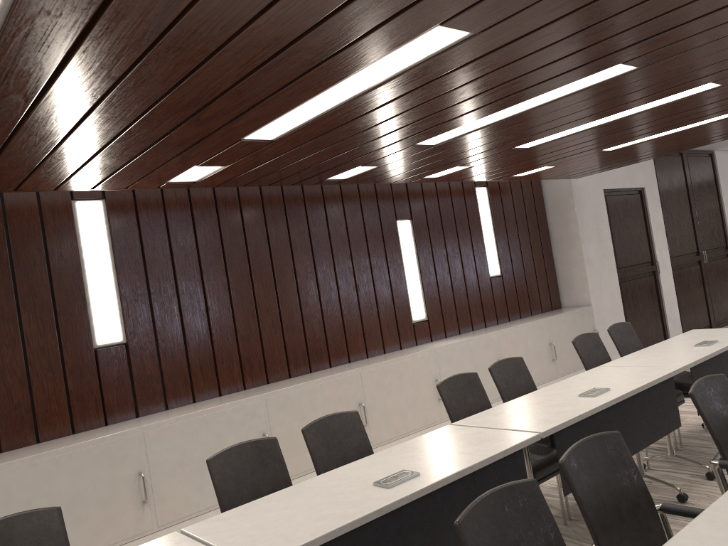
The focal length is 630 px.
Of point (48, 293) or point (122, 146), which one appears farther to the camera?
point (48, 293)

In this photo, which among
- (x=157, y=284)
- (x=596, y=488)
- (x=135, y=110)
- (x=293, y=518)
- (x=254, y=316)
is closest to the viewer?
(x=596, y=488)

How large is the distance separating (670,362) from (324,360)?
9.29 ft

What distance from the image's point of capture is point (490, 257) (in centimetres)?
731

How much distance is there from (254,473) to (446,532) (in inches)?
38.2

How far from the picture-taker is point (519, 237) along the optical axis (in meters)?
7.69

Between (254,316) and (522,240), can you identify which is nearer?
(254,316)

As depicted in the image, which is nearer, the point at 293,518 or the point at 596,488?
the point at 596,488

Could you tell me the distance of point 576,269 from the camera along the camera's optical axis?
789 centimetres

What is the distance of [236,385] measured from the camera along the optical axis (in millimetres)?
5080

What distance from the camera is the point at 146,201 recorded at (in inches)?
189

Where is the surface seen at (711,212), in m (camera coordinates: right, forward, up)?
(5.77, 10.47, 1.00)

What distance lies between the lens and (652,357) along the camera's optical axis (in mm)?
4344

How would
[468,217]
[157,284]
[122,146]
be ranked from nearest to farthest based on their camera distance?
1. [122,146]
2. [157,284]
3. [468,217]

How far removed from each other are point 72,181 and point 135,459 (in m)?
1.81

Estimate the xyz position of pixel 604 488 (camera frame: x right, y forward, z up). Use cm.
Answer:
(81, 213, -73)

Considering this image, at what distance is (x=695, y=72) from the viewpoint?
351 cm

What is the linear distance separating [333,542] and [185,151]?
2236 millimetres

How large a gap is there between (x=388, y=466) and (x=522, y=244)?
212 inches

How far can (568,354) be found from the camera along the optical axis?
734 centimetres

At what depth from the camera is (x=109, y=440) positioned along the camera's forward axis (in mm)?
4027

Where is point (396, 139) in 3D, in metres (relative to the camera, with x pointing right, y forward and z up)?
(0.21, 4.00, 0.85)

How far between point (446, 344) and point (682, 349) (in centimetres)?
220
